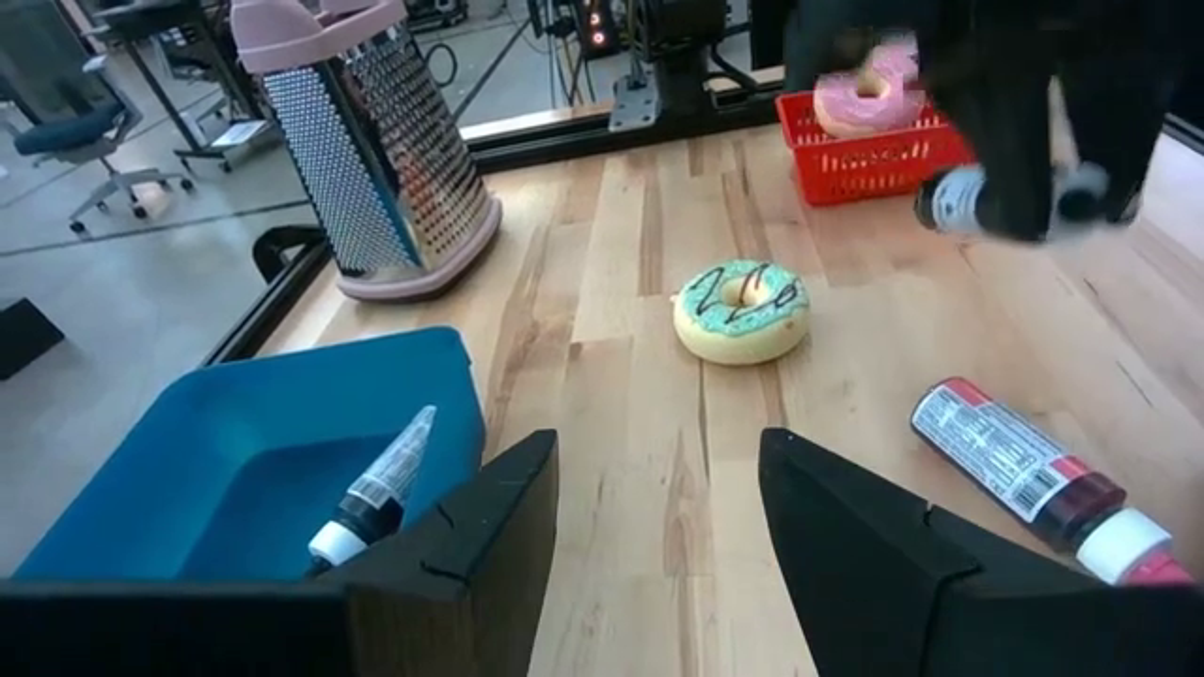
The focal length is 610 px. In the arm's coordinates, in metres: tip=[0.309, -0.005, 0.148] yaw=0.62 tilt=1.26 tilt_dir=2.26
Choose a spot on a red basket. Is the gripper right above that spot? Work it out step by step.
Red basket: at (866, 160)
Spot straight below the gripper: below the image
Error right in the image ≈ 0.160 m
Error up in the image ≈ 0.369 m
Image right, in the arm's axes = (cos(yaw), sin(yaw)) = (cos(0.62), sin(0.62)) = (0.814, 0.581)
Image up, in the arm's axes = (-sin(yaw), cos(yaw)) = (-0.581, 0.814)
Move = error right × image right + error up × image up = 0.160 × (0.814, 0.581) + 0.369 × (-0.581, 0.814) = (-0.084, 0.393) m
Target = tip + move = (0.309, -0.005) + (-0.084, 0.393) = (0.225, 0.388) m
Length of the move = √((-0.084)² + 0.393²) = 0.402 m
Lined up (within 0.02 m)? 0.402 ≥ 0.02, so no
